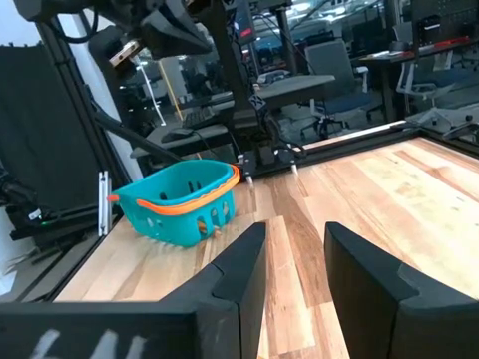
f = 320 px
The forward offset of the teal basket located at <179, 203> from the gripper's fingertips along the gripper's pointing direction is 325 mm.
In the photo, the teal basket located at <179, 203> is found to the left of the gripper.
